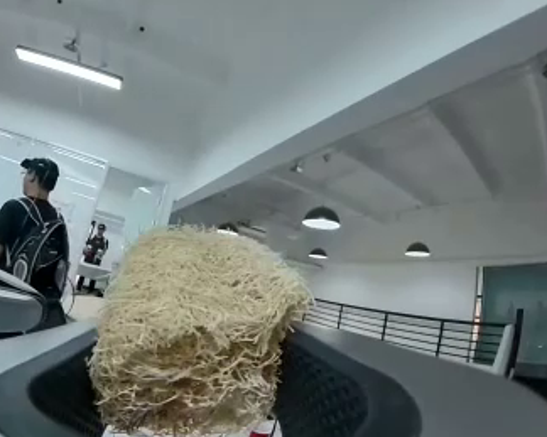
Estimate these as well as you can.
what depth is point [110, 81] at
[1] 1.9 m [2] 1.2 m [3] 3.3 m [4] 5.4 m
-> [1]
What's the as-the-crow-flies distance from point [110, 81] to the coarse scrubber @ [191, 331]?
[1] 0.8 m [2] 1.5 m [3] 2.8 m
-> [3]
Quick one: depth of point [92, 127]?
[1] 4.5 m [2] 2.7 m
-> [2]
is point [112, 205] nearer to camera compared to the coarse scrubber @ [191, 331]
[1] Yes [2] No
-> [2]
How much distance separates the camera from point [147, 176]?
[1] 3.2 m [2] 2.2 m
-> [1]
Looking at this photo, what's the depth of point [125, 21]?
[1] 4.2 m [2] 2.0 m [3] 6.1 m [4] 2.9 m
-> [2]
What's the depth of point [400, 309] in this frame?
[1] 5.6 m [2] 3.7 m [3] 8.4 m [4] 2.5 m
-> [1]
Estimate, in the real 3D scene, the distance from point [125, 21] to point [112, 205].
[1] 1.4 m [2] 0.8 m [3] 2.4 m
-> [3]
